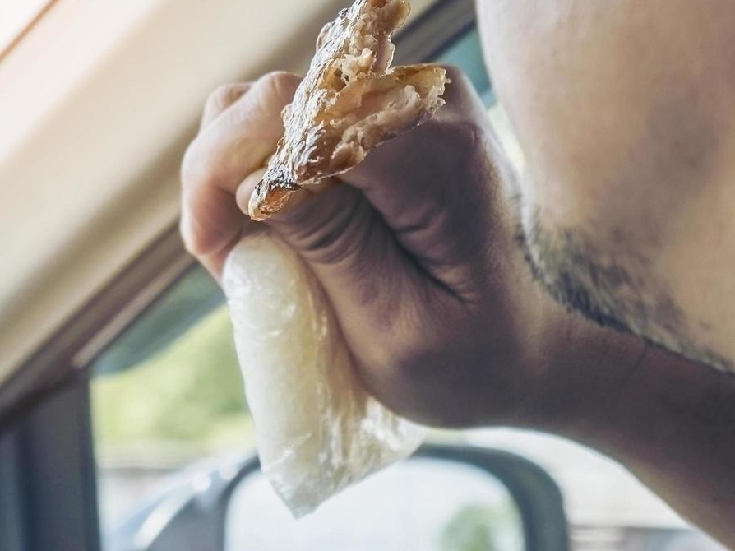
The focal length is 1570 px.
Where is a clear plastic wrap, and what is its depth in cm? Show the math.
Pixel: (304, 380)
Opposite edges: (247, 237), (345, 486)
Apparent span = sqrt((345 - 247)^2 + (486 - 237)^2) = 268 px
True span ≈ 7.9 cm
Depth = focal length * true span / apparent span = 1570 * 7.9 / 268 = 46.3 cm
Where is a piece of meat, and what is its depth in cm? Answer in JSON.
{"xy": [349, 99], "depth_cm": 37.7}
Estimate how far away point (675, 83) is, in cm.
39.8
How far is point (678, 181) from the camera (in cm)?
41.2
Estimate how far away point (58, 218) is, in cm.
58.6
